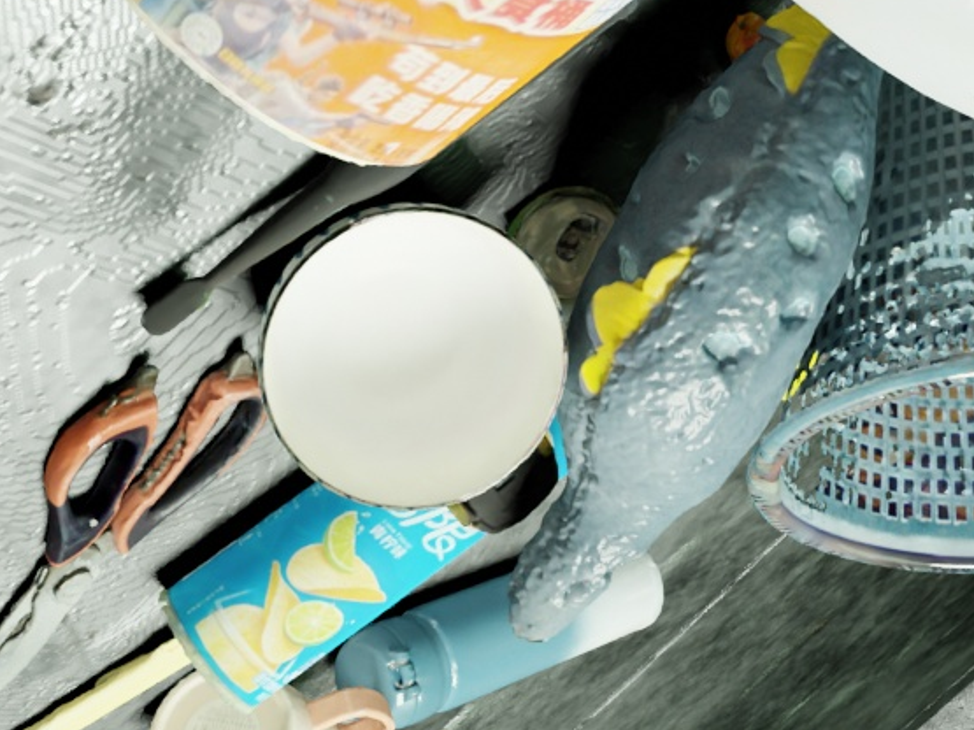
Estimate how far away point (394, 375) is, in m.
0.593
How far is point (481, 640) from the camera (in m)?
0.937
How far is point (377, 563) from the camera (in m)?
0.713
